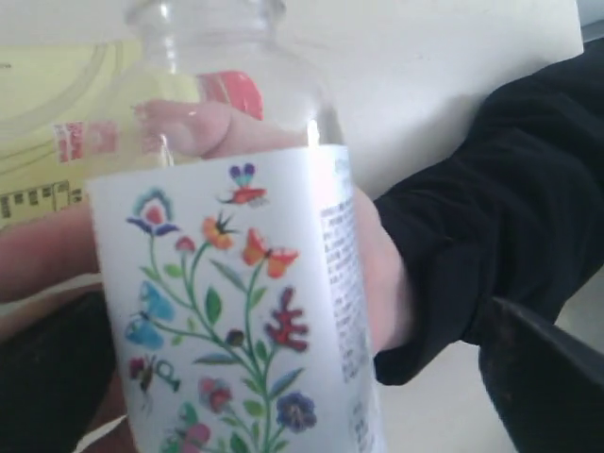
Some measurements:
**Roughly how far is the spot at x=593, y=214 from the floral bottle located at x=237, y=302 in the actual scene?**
around 29.0 centimeters

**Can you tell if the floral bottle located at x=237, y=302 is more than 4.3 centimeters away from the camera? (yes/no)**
yes

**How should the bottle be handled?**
Grip its sides gently, keeping it upright

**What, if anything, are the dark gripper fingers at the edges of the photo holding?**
Nothing that can be seen

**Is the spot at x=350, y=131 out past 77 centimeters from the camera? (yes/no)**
no

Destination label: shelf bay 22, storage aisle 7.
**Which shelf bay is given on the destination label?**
Shelf bay 22

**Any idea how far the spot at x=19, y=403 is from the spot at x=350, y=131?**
around 27.1 centimeters

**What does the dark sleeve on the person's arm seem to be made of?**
It seems to be made of soft fabric.

